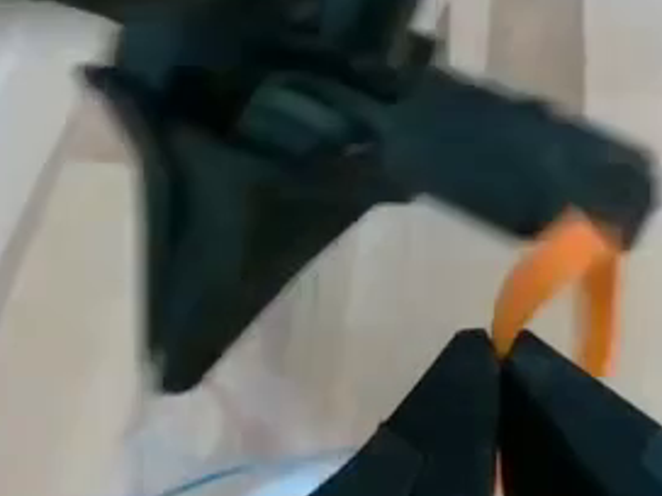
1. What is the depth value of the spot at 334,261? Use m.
0.306
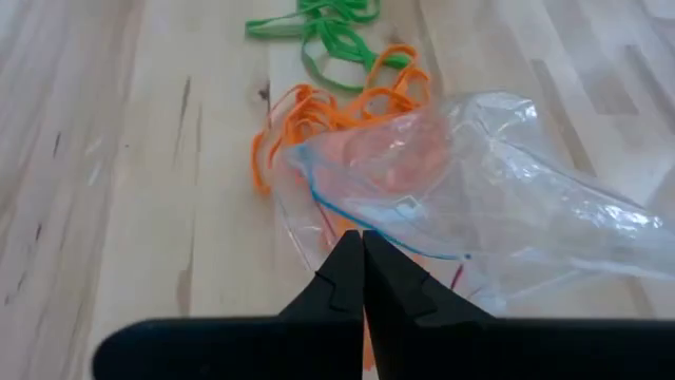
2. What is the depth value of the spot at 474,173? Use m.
0.225
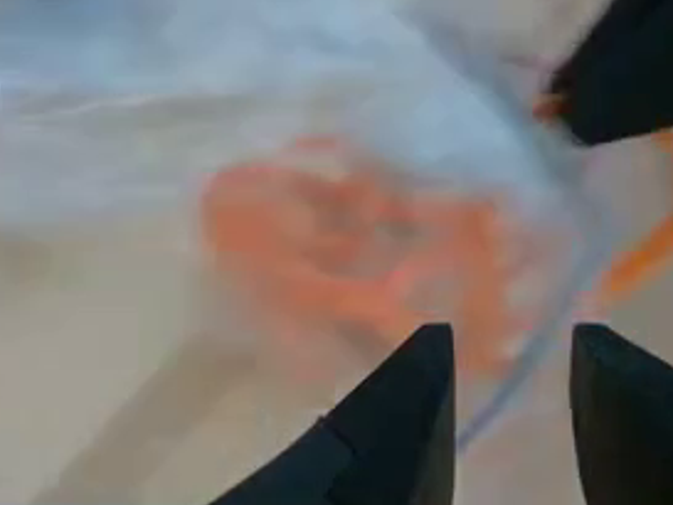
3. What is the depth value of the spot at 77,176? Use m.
0.217
